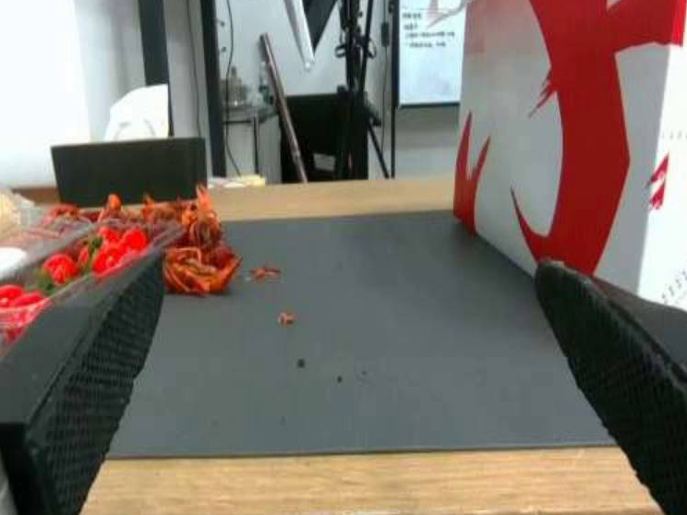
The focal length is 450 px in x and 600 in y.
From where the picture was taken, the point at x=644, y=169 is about 254mm away.
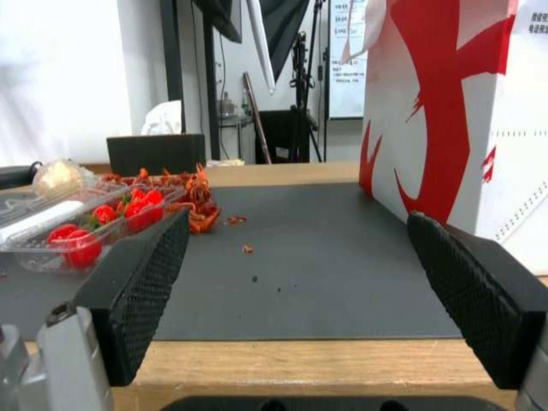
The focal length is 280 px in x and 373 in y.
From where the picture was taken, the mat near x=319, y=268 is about 276mm away.
